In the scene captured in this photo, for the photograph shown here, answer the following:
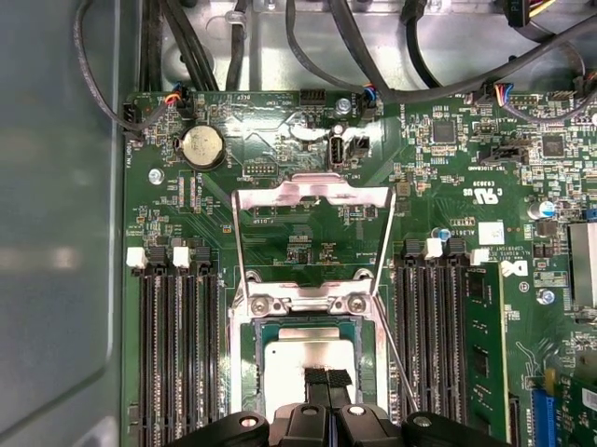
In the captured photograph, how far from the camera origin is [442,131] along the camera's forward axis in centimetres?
19.0

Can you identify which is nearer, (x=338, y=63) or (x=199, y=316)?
(x=199, y=316)

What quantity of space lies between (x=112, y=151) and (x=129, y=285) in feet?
0.215

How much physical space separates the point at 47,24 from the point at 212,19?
99 mm

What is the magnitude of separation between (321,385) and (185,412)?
0.079 metres

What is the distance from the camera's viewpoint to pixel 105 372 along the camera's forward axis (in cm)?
16.6

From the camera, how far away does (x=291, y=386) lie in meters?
0.171

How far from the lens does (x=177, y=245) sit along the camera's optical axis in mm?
181

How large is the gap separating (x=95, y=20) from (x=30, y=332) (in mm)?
132

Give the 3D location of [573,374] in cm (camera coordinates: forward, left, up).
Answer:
(16.3, -12.3, -6.5)

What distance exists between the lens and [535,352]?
0.602 ft

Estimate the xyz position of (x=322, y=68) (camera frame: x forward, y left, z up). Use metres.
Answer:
(0.204, -0.013, 0.089)

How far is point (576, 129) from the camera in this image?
0.630ft

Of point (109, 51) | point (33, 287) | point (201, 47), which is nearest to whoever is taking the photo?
point (33, 287)

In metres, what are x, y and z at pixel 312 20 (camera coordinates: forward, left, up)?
(0.207, -0.008, 0.118)

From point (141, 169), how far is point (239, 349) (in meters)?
0.101

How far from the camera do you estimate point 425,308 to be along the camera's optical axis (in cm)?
18.0

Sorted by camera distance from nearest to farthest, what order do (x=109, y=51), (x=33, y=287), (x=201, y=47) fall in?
(x=33, y=287), (x=109, y=51), (x=201, y=47)

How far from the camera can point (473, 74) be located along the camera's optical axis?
207 mm

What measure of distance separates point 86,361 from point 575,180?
0.249 m

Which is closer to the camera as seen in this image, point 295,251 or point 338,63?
point 295,251

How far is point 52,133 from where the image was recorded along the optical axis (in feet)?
0.435

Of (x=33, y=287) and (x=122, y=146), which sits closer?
(x=33, y=287)
